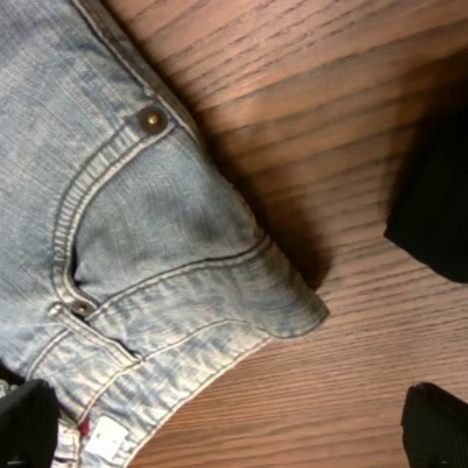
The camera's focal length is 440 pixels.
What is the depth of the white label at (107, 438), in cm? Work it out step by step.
Physical size ≈ 2.0 cm
Edges: (90, 430), (120, 445)
Size in pixels = √((120 − 90)² + (445 − 430)²) = 34 px
Distance from the camera = focal length × physical size / size in pixels = 440 × 2.0 / 34 = 25.9 cm
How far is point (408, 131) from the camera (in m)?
0.149
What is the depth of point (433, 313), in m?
0.180
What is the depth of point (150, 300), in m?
0.190
